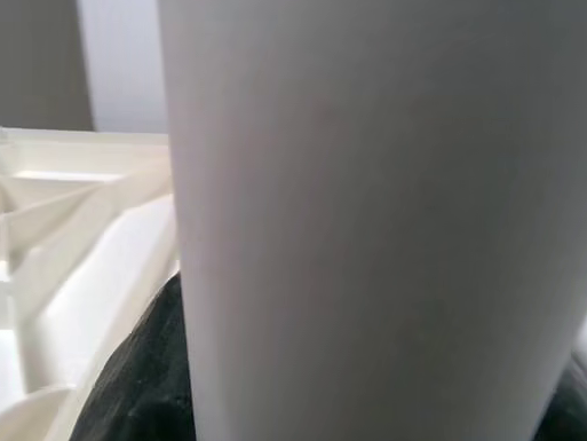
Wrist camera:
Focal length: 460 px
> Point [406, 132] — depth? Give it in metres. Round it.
about 0.04 m
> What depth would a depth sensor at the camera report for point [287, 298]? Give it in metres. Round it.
about 0.05 m
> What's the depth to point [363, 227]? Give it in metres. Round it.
about 0.05 m
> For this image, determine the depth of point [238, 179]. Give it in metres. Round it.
about 0.05 m
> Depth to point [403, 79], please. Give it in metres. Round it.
about 0.04 m
